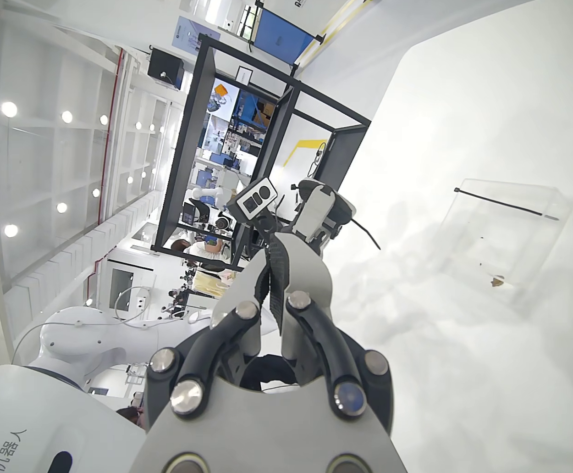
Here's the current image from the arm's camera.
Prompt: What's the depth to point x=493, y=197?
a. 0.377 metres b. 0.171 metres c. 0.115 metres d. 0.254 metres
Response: d

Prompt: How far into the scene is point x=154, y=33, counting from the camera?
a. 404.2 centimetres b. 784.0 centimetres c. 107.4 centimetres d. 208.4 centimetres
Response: d

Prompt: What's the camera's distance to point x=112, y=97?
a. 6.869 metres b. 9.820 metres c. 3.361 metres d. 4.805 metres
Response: c

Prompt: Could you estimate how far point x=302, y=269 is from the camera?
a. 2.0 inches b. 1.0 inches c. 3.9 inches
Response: c

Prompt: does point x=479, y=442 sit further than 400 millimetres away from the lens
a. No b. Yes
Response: a

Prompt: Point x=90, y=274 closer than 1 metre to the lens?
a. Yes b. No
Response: b

